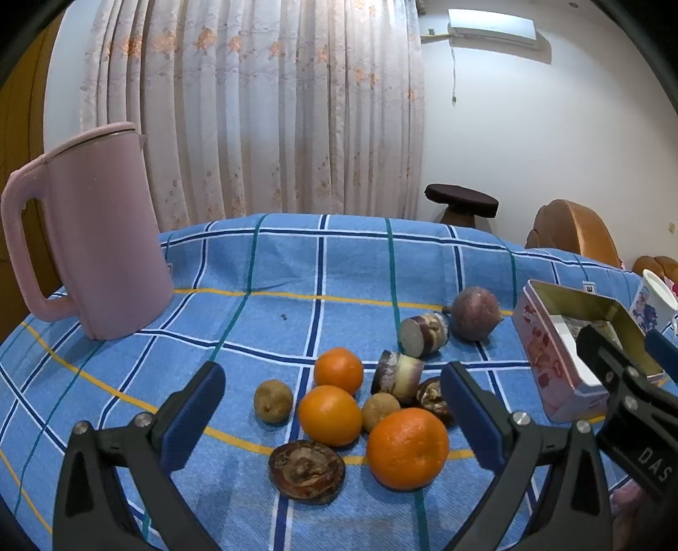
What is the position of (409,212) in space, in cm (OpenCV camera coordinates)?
(73.7, -73.5, 229.6)

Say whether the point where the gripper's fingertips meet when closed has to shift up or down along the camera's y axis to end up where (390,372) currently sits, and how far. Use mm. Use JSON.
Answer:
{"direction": "down", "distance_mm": 19}

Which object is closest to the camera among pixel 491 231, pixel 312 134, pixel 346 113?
pixel 312 134

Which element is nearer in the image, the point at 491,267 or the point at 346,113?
the point at 491,267

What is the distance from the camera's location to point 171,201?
0.729 metres

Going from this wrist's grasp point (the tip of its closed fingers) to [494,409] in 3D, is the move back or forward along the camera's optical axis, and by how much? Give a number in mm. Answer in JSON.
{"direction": "back", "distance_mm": 63}

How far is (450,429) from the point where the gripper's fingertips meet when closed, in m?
0.103

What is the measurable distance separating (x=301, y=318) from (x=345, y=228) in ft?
0.387

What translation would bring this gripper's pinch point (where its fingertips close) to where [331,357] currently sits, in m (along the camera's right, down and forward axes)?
(0.000, 0.010, 0.039)

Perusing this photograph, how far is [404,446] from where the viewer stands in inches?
4.20

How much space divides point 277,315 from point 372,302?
0.312 ft

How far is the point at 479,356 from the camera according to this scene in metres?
0.201

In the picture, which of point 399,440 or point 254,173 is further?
point 254,173

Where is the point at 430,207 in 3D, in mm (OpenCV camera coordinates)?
(981, -819, 2352)

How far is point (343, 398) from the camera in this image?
5.49 inches

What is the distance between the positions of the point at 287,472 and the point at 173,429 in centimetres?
7.7

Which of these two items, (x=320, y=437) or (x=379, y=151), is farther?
(x=379, y=151)

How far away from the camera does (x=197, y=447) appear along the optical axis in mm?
128

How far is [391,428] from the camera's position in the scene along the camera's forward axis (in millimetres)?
116

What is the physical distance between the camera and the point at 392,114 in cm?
157.4

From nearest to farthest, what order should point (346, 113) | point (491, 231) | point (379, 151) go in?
point (346, 113)
point (379, 151)
point (491, 231)

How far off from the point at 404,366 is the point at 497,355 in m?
0.114

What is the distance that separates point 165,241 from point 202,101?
0.684 metres

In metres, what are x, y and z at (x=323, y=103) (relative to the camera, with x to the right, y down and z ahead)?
(-0.040, -0.898, 1.012)

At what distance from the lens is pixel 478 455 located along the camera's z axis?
65 mm

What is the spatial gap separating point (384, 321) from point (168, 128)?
34.67 inches

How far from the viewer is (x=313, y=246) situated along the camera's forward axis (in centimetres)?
28.6
